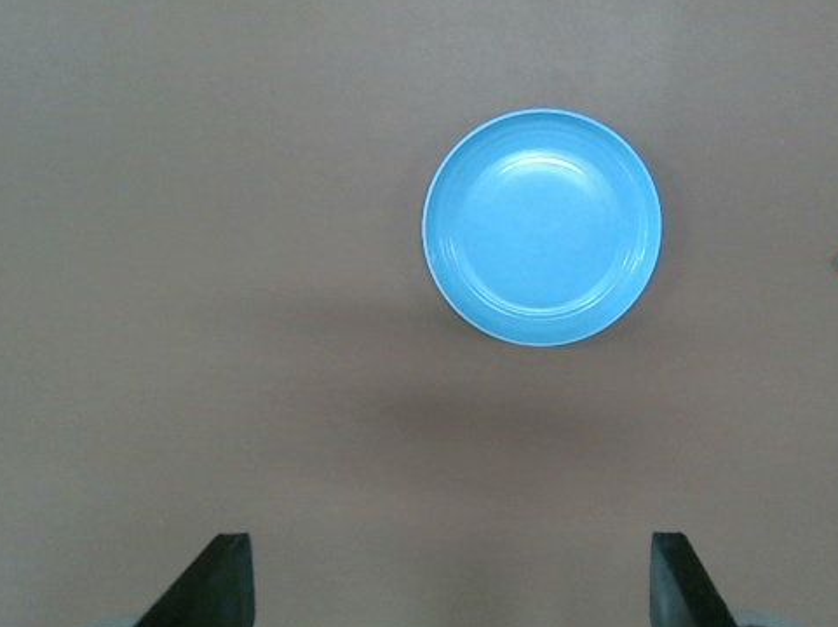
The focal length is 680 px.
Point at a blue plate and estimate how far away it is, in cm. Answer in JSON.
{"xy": [544, 211], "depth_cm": 57.3}
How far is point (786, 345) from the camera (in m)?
0.600
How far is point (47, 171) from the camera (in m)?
0.578
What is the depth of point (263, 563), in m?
0.642
